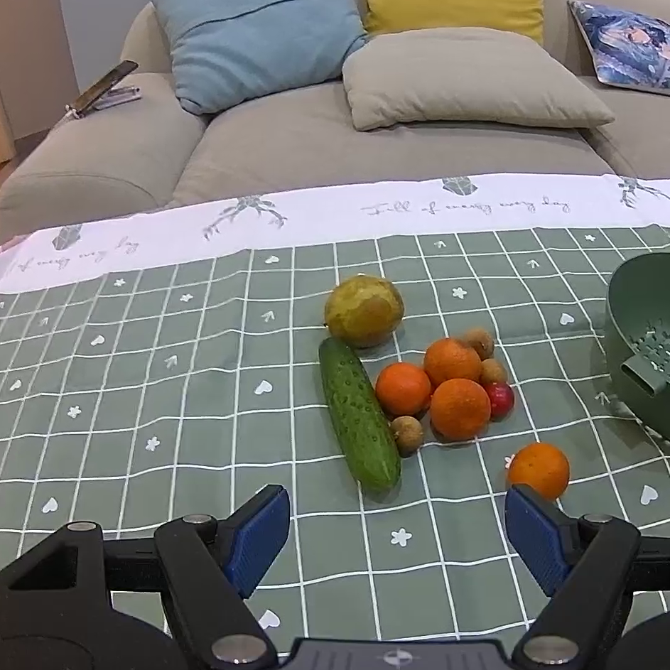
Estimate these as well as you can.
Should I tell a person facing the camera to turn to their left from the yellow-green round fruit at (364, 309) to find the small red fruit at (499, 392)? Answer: Yes
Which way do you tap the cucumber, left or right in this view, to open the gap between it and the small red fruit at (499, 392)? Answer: Left
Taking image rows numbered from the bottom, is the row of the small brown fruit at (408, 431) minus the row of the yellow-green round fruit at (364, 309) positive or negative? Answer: Negative
